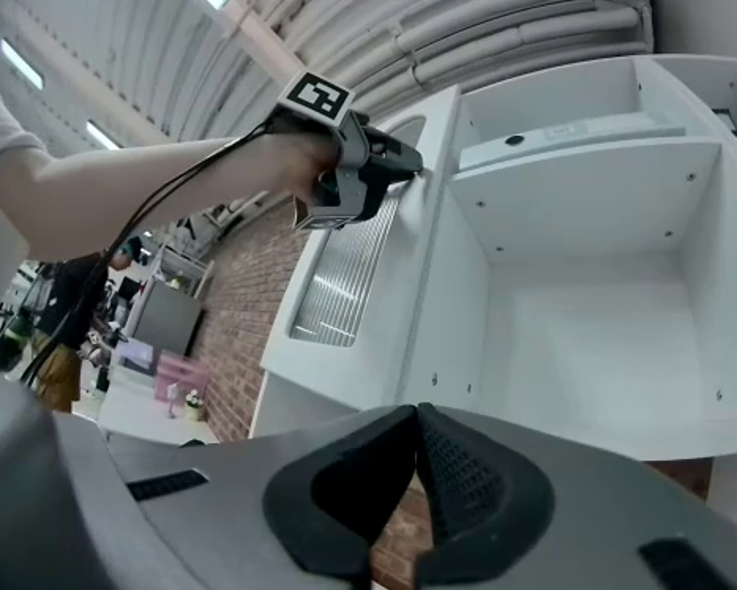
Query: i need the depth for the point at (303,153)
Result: 22.0 centimetres
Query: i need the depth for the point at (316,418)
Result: 49.7 centimetres
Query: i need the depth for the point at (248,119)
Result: 180.9 centimetres
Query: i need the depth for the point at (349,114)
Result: 21.1 centimetres
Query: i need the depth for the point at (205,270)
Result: 296.5 centimetres
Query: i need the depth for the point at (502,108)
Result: 41.3 centimetres
